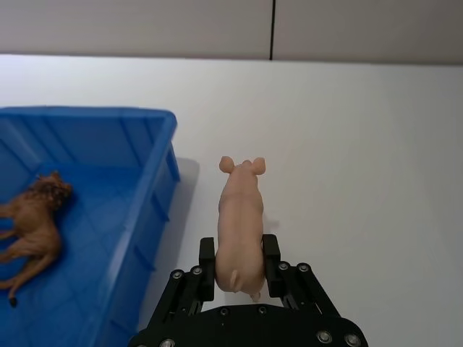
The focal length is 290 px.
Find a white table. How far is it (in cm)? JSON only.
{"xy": [362, 144], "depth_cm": 32.1}
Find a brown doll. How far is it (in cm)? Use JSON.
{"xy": [32, 228], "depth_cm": 23.4}
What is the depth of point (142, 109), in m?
0.25
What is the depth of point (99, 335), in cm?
14.5
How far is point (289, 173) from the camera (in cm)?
29.9
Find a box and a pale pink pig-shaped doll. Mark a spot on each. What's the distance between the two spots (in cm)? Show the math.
Box: pixel (155, 166), depth ≈ 21.7 cm
Pale pink pig-shaped doll: pixel (241, 217), depth ≈ 16.7 cm
Difference in the image plane ≈ 7.0 cm
Depth difference = 21.7 − 16.7 = 5.0 cm
Total distance = √(difference in the image plane² + depth difference²) = √(7.0² + 5.0²) = 8.6 cm
